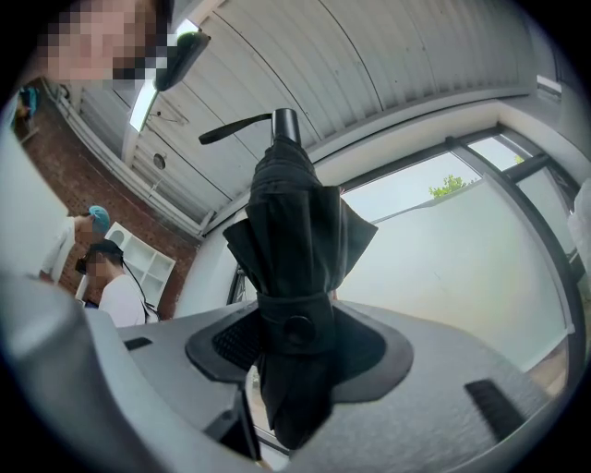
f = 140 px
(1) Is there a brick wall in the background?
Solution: Yes, there is.
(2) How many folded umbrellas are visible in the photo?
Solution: There is one folded umbrella.
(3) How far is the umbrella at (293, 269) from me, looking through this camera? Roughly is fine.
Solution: Roughly 7 cm.
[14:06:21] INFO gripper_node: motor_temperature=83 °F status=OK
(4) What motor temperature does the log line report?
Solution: 83 °F
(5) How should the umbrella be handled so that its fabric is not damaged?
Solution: Grip it gently and keep it closed.
